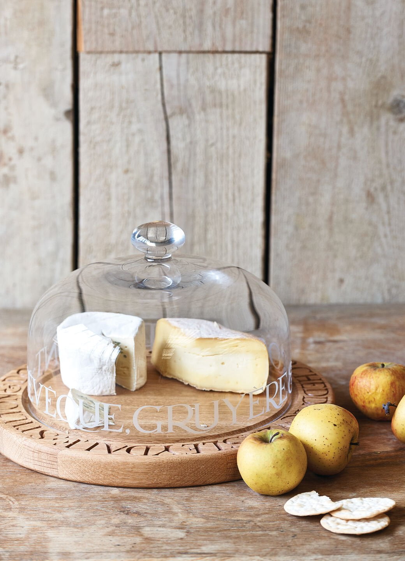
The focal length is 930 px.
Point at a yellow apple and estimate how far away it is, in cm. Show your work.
Pixel: (271, 461)
Opposite edges: (237, 454), (305, 468)
Size in pixels = √((305 − 237)² + (468 − 454)²) = 69 px
Actual size ≈ 6.0 cm
Depth = focal length × actual size ÷ size in pixels = 930 × 6.0 ÷ 69 = 80.9 cm
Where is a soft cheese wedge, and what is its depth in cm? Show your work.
Pixel: (210, 355)
Opposite edges: (155, 340), (268, 371)
Size in pixels = √((268 − 155)² + (371 − 340)²) = 117 px
Actual size ≈ 11.7 cm
Depth = focal length × actual size ÷ size in pixels = 930 × 11.7 ÷ 117 = 93.0 cm
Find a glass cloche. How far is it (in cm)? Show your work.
Pixel: (160, 347)
Opposite edges: (30, 349), (287, 345)
Size in pixels = √((287 − 30)² + (349 − 345)²) = 257 px
Actual size ≈ 25.6 cm
Depth = focal length × actual size ÷ size in pixels = 930 × 25.6 ÷ 257 = 92.6 cm
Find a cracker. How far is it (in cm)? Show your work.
Pixel: (354, 524)
Opposite edges: (321, 524), (388, 523)
Size in pixels = √((388 − 321)² + (524 − 523)²) = 67 px
Actual size ≈ 5.5 cm
Depth = focal length × actual size ÷ size in pixels = 930 × 5.5 ÷ 67 = 76.3 cm
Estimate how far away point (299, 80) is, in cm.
132.0
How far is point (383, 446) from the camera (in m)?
0.884
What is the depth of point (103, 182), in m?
1.344
